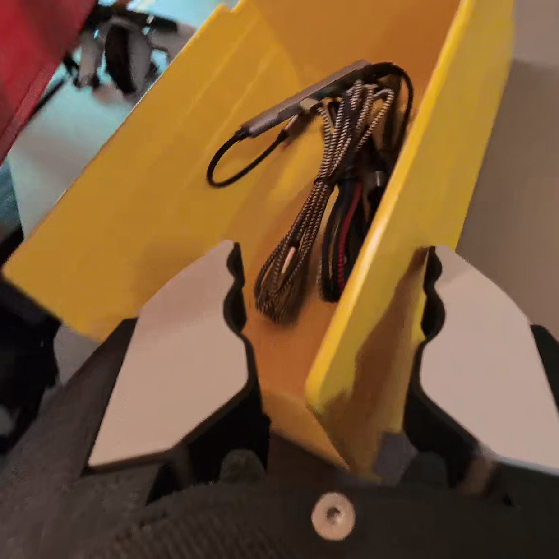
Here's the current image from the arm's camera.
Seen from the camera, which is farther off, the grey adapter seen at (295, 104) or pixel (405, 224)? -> the grey adapter seen at (295, 104)
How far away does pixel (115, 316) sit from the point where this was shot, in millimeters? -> 249 mm
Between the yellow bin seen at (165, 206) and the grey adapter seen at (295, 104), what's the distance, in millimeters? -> 115 mm
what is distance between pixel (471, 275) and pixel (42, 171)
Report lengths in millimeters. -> 752 mm
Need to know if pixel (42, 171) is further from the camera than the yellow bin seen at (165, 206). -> yes
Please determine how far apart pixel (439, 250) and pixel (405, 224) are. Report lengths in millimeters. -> 15 mm
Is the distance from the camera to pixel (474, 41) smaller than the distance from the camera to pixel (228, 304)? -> no
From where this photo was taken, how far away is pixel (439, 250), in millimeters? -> 114 mm
